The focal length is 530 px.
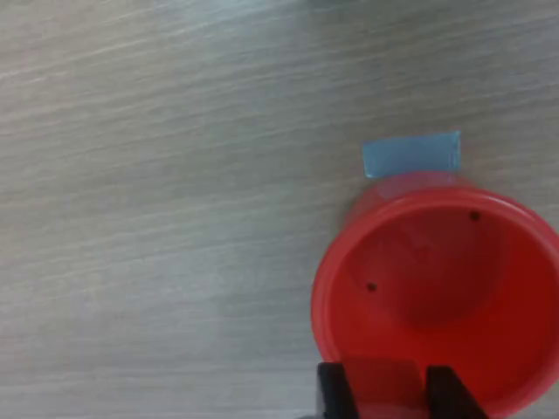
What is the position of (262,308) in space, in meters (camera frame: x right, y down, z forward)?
(-0.009, 0.052, 0.285)

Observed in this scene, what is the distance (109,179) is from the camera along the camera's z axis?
0.906 feet

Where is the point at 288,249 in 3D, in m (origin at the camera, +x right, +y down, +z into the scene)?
(0.005, 0.020, 0.273)

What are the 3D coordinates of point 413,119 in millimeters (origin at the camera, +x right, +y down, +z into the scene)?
(62, -42, 247)

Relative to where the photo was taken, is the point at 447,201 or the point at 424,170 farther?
the point at 424,170

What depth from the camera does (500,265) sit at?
0.253m

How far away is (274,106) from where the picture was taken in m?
0.254

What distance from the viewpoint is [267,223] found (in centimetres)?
27.1

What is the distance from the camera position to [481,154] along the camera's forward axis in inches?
9.73

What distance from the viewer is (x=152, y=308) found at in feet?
0.966

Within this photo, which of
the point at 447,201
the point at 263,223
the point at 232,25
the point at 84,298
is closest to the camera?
the point at 447,201

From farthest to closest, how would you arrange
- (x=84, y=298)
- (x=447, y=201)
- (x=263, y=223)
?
(x=84, y=298) → (x=263, y=223) → (x=447, y=201)

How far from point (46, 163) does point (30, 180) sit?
14 mm

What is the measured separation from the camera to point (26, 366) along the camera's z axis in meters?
0.317

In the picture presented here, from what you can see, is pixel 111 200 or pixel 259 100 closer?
pixel 259 100

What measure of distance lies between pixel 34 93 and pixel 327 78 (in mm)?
146

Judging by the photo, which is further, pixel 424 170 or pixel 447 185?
pixel 424 170

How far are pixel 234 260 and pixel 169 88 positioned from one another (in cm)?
9.3

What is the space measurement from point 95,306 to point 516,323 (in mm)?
214

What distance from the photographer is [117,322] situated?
30.0 centimetres

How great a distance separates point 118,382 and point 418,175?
207 mm

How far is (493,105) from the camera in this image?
0.240 meters

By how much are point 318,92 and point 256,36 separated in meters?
0.038
